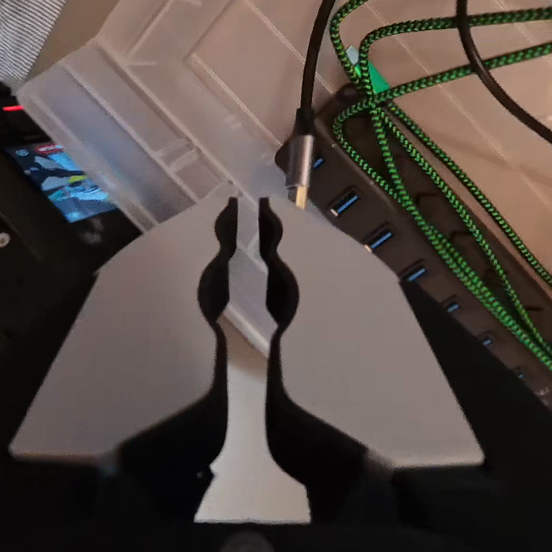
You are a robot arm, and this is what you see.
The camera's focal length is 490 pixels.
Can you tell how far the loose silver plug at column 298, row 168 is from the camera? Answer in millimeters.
190 millimeters.
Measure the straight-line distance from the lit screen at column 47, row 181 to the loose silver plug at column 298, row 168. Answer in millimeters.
92 millimeters.
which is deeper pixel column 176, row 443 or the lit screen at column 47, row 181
The lit screen at column 47, row 181.
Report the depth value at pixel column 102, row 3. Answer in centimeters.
21.8 centimeters.
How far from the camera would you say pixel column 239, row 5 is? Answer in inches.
8.1 inches.
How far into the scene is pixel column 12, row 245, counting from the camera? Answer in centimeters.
17.7 centimeters.
